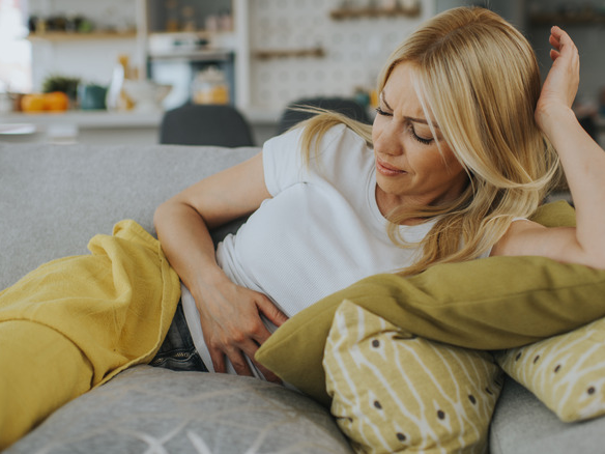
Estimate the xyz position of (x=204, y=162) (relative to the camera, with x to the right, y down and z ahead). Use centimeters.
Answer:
(-23, -15, 150)

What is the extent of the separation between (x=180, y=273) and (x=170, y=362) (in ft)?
0.58

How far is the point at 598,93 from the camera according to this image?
545cm

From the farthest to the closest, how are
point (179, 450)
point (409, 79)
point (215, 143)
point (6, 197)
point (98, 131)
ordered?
point (98, 131)
point (215, 143)
point (6, 197)
point (409, 79)
point (179, 450)

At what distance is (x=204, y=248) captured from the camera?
124 cm

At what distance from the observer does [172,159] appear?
1507 millimetres

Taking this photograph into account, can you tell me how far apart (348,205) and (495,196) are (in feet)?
0.92

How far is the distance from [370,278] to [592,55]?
17.6 ft

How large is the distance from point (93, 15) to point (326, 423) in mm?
6704

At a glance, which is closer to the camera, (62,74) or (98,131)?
(98,131)

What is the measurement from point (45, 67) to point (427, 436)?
23.4ft

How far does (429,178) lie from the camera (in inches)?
45.0

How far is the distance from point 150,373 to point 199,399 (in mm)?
147

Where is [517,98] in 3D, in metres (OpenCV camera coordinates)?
(0.38, -0.22, 1.10)

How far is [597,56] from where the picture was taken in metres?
5.42

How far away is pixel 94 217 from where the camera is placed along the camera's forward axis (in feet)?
4.70

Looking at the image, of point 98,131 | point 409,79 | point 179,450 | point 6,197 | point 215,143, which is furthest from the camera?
point 98,131

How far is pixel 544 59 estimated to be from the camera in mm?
4815

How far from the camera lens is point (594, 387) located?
30.1 inches

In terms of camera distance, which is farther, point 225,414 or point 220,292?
point 220,292

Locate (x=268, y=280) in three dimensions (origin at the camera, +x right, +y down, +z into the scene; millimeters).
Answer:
(-60, 95, 1139)

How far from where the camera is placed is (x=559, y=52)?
1.17m
